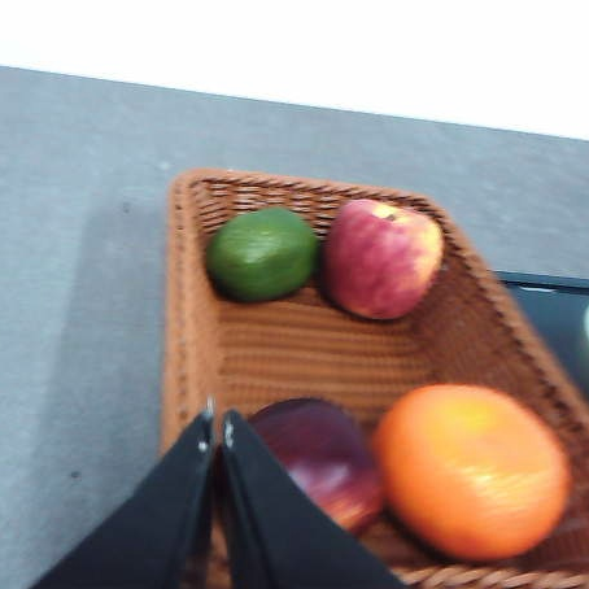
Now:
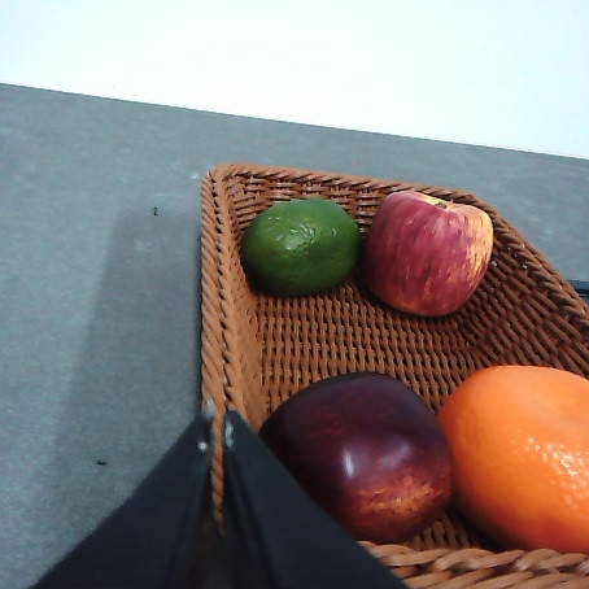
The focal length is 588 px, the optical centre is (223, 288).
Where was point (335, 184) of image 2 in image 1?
[297, 188]
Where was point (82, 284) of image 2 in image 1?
[55, 291]
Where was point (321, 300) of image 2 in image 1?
[280, 303]
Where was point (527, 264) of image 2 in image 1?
[471, 273]
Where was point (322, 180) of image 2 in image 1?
[284, 185]
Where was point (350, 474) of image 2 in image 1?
hidden
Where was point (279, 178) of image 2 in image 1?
[243, 183]
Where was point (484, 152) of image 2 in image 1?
[452, 130]
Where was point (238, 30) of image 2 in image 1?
[208, 8]
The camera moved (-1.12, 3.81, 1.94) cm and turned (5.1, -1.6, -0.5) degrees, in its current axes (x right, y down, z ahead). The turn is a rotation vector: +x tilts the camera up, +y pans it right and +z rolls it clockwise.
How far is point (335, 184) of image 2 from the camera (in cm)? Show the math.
In image 1: (297, 188)
Lens distortion: small
Corrected for the turn = (297, 188) rotated by (-5.1, 1.6, 0.5) degrees = (313, 242)
Parallax in y = 242 - 184 = 58 px
Pixels from centre = 242 - 288 = -46 px
Depth = (focal length * move down - pixels from centre * move ahead) / parallax = (588 * 3.81 - (-46) * 1.94) / 58 = (2240.28 - (-89.24)) / 58 = 2329.52 / 58 = 40.2 cm
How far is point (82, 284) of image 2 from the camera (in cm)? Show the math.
In image 1: (55, 291)
Lens distortion: small
Corrected for the turn = (55, 291) rotated by (-5.1, 1.6, 0.5) degrees = (72, 342)
Parallax in y = 342 - 284 = 58 px
Pixels from centre = 342 - 288 = 54 px
Depth = (focal length * move down - pixels from centre * move ahead) / parallax = (588 * 3.81 - 54 * 1.94) / 58 = (2240.28 - 104.76) / 58 = 2135.52 / 58 = 36.8 cm
